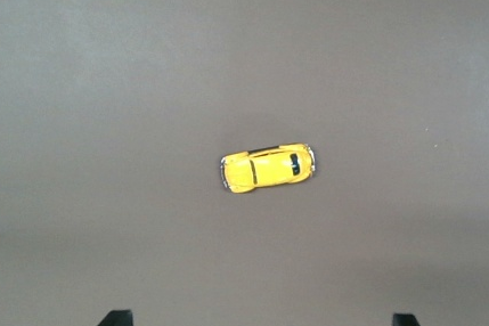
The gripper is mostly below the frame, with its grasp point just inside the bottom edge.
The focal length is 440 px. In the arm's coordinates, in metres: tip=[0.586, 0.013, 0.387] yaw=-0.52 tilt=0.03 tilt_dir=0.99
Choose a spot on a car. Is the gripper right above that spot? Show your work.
Car: pixel (268, 169)
Going straight down, the gripper lands at: (283, 183)
Error right in the image ≈ -0.018 m
Error up in the image ≈ 0.021 m
Image right, in the arm's axes = (cos(yaw), sin(yaw)) = (cos(-0.52), sin(-0.52)) = (0.868, -0.497)
Image up, in the arm's axes = (-sin(yaw), cos(yaw)) = (0.497, 0.868)
Move = error right · image right + error up · image up = -0.018 · (0.868, -0.497) + 0.021 · (0.497, 0.868) = (-0.005, 0.027) m
New position = tip + move = (0.586, 0.013) + (-0.005, 0.027) = (0.581, 0.040) m
Length of the move = √((-0.005)² + 0.027²) = 0.027 m
Lined up (within 0.02 m)? 0.027 ≥ 0.02, so no
